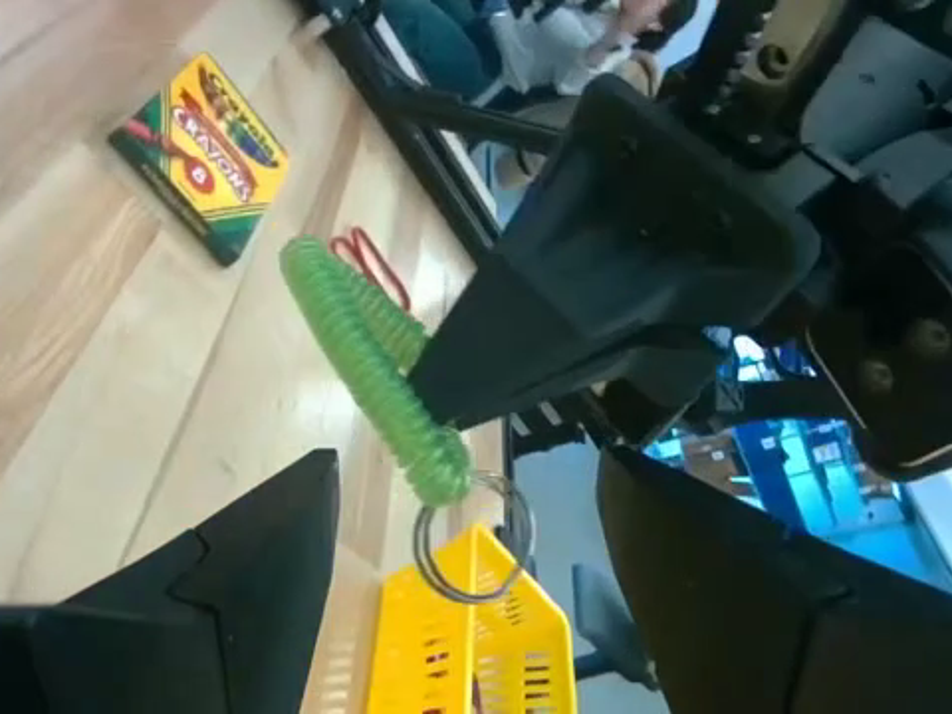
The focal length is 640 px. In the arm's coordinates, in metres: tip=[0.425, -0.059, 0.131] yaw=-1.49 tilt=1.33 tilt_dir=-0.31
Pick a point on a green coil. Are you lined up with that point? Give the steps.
Green coil: pixel (371, 338)
Spot straight below the gripper: (4, 642)
Offset right in the image ~ -0.011 m (as if seen from straight overhead; perspective puts the point's pixel right of the landing spot)
Offset up in the image ~ 0.032 m
Image right, in the arm's axes = (cos(yaw), sin(yaw)) = (cos(-1.49), sin(-1.49)) = (0.081, -0.997)
Image up, in the arm's axes = (-sin(yaw), cos(yaw)) = (0.997, 0.081)
Move = offset right * image right + offset up * image up = -0.011 * (0.081, -0.997) + 0.032 * (0.997, 0.081) = (0.031, 0.014) m
New position = tip + move = (0.425, -0.059) + (0.031, 0.014) = (0.456, -0.045) m
Length of the move = sqrt(0.031**2 + 0.014**2) = 0.034 m
Lined up (within 0.02 m)? 0.034 >= 0.02, so no
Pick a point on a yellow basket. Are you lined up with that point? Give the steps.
Yellow basket: pixel (447, 643)
Spot straight below the gripper: (4, 642)
Offset right in the image ~ 0.145 m
Offset up in the image ~ 0.035 m
Image right, in the arm's axes = (cos(yaw), sin(yaw)) = (cos(-1.49), sin(-1.49)) = (0.081, -0.997)
Image up, in the arm's axes = (-sin(yaw), cos(yaw)) = (0.997, 0.081)
Move = offset right * image right + offset up * image up = 0.145 * (0.081, -0.997) + 0.035 * (0.997, 0.081) = (0.047, -0.142) m
New position = tip + move = (0.425, -0.059) + (0.047, -0.142) = (0.472, -0.201) m
Length of the move = sqrt(0.047**2 + (-0.142)**2) = 0.150 m
Lined up (within 0.02 m)? 0.150 >= 0.02, so no
